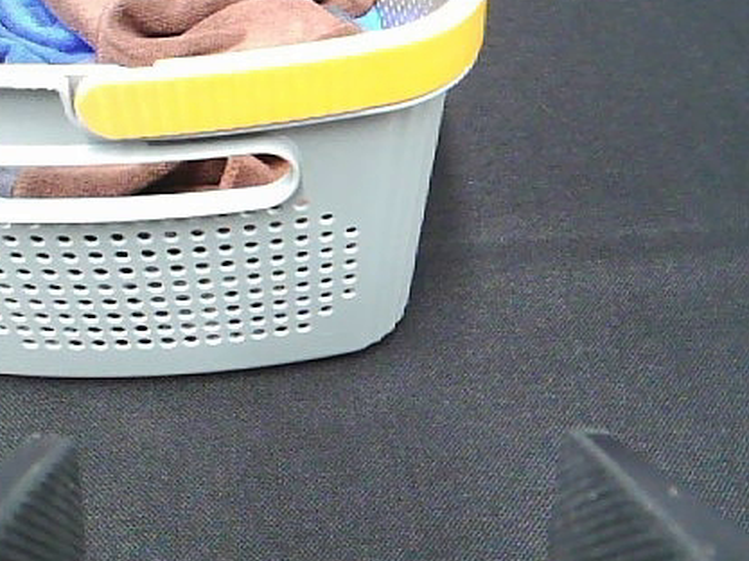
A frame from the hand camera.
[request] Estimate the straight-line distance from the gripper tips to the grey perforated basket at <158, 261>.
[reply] roughly 240 mm
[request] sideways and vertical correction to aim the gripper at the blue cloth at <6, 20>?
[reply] left 162 mm / up 24 mm
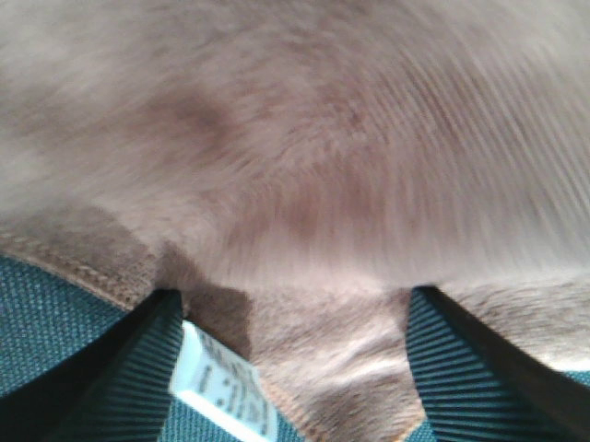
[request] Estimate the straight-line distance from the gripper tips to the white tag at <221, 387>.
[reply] roughly 24 mm
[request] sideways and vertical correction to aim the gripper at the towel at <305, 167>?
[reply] right 3 mm / up 44 mm
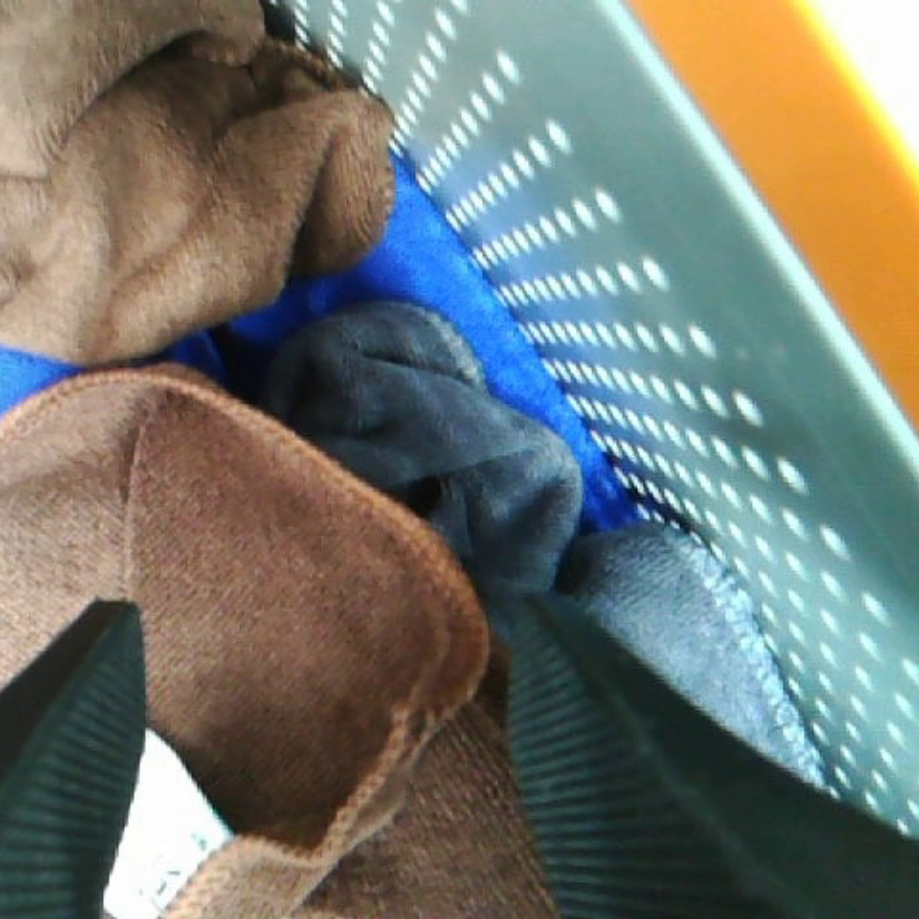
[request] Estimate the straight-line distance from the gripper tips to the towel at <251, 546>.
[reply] roughly 49 mm
